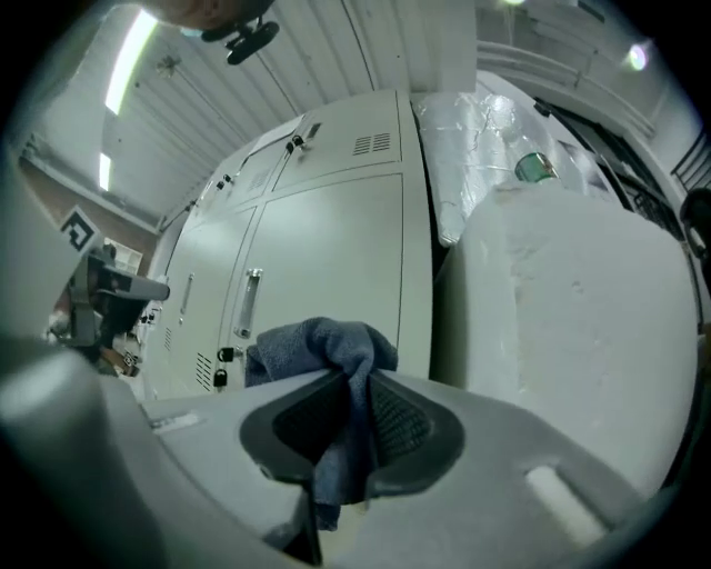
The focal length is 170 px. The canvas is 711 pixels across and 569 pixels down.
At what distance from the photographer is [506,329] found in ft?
0.34

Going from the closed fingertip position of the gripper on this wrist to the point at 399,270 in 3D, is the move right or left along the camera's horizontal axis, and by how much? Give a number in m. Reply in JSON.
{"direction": "right", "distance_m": 0.054}

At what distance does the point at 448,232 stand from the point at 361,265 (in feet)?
0.49

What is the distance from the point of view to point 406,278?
17.3cm

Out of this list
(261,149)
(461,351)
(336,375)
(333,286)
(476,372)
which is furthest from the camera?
(261,149)

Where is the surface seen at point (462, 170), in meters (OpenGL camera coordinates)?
(0.202, 0.218, -0.251)

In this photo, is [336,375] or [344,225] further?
[344,225]

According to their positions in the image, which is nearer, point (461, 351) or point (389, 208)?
point (461, 351)

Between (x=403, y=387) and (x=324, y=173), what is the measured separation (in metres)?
0.33

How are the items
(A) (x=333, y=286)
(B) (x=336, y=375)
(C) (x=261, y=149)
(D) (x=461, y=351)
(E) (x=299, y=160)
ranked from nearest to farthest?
(B) (x=336, y=375)
(D) (x=461, y=351)
(A) (x=333, y=286)
(E) (x=299, y=160)
(C) (x=261, y=149)

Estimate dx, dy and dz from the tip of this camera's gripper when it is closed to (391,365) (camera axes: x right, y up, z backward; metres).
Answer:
(0.031, -0.002, -0.002)

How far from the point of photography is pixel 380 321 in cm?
16.9

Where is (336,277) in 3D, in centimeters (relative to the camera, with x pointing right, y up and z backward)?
(-2.4, 1.0, -19.9)

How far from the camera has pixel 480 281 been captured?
137 millimetres

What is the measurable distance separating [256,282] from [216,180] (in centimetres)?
69.0

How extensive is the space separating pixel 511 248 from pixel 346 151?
31.4cm

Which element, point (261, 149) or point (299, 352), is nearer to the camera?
point (299, 352)

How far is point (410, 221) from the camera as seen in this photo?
0.619ft

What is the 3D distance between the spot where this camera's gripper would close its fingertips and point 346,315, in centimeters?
7.9

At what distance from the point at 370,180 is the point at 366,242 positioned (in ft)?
0.36

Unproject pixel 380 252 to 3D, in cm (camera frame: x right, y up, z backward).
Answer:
(2.8, 3.8, -19.0)

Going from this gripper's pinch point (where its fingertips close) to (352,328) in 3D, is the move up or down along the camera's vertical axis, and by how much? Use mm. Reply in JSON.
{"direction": "up", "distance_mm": 24}

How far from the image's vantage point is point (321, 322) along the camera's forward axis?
11.4cm

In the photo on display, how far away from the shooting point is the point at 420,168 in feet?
0.68

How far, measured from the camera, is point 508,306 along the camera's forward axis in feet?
0.34

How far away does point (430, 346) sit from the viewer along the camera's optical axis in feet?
0.49

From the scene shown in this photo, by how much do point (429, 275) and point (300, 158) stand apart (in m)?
0.37
